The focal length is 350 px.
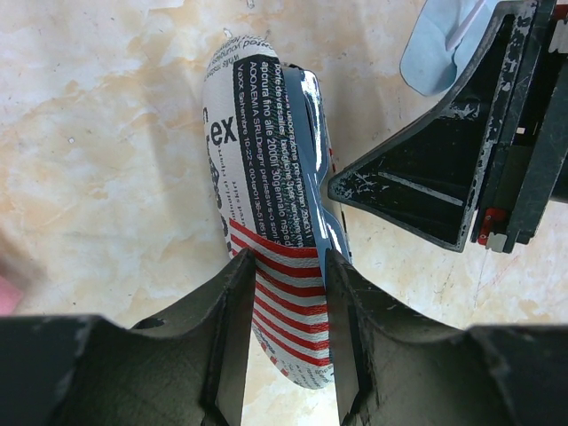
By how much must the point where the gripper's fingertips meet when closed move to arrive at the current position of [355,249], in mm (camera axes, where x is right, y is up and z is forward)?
(45, -6, 90)

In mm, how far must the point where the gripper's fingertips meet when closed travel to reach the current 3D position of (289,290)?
14

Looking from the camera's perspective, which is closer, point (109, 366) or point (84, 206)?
point (109, 366)

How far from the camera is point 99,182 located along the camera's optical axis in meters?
0.175

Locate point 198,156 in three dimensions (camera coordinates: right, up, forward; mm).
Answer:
(-50, 32, 194)

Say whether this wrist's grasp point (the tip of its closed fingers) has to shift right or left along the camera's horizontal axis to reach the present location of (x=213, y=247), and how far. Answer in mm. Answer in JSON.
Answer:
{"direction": "left", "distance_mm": 44}

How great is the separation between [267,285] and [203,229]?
0.066m

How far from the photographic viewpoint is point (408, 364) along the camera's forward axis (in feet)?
0.159

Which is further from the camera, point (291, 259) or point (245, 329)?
point (291, 259)

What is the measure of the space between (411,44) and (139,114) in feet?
0.634

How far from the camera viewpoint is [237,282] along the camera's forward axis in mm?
105

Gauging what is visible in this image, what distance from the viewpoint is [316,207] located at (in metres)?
0.137

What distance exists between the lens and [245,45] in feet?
0.470

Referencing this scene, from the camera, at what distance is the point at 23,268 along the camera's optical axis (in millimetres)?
164

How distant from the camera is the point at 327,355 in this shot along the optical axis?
14.5cm

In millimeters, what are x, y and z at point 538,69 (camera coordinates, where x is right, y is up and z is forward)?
(90, 52, 123)

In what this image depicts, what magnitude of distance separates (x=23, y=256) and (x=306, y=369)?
0.143 metres

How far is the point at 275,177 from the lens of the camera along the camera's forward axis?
0.437 feet

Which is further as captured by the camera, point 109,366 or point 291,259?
point 291,259

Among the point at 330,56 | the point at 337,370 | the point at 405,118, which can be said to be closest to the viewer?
the point at 337,370

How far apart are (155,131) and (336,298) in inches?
5.28

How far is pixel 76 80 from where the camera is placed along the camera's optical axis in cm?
16.9

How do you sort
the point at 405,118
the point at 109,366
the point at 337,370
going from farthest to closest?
the point at 405,118
the point at 337,370
the point at 109,366

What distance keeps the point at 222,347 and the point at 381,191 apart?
128 mm

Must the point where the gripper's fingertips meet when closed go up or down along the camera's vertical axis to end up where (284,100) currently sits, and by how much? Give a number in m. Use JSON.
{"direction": "up", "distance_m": 0.063}

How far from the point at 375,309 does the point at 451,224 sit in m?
0.097

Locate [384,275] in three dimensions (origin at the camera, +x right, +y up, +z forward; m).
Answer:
(0.070, -0.045, 0.250)
